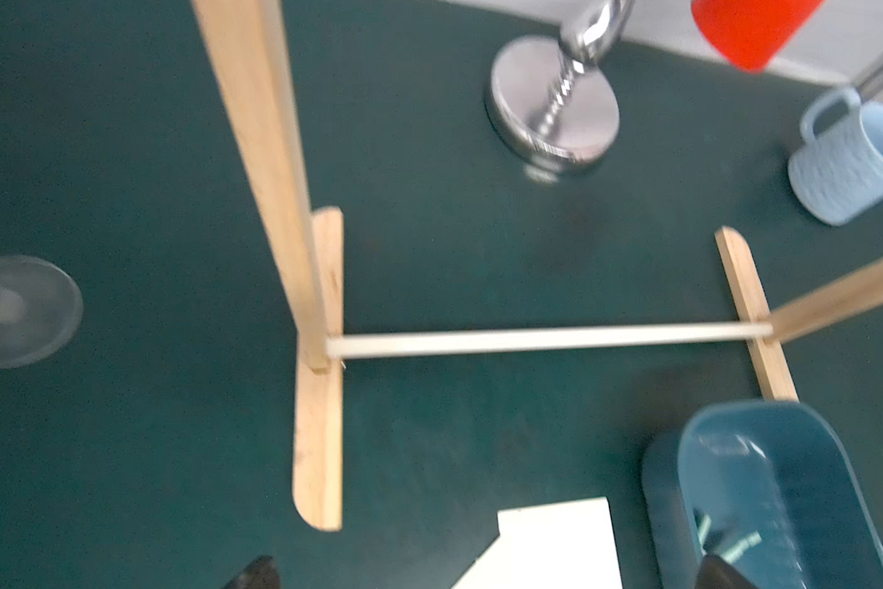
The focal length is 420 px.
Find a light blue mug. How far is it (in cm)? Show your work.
Position in the image: (850, 165)
Edges: (813, 101), (879, 199)
Size in the image = sqrt((879 - 813)**2 + (199 - 101)**2) = 118 px
True size ~ 14.2 cm
Distance = focal length * true size / size in the image = 420 * 14.2 / 118 = 50.5 cm
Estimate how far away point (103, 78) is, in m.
0.326
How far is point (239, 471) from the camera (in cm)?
27.4
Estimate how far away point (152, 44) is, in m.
0.344
